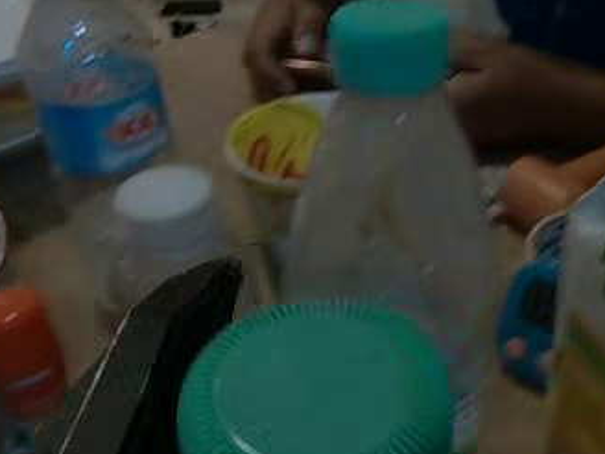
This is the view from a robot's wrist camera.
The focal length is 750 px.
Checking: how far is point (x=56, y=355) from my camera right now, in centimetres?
34.1 centimetres
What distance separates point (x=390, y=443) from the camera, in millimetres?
80 millimetres
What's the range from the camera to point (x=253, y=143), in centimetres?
43.4 centimetres
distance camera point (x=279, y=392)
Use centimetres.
8.6 centimetres
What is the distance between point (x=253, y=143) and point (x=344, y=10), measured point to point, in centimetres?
24.9 centimetres
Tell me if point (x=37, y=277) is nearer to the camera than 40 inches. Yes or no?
Yes
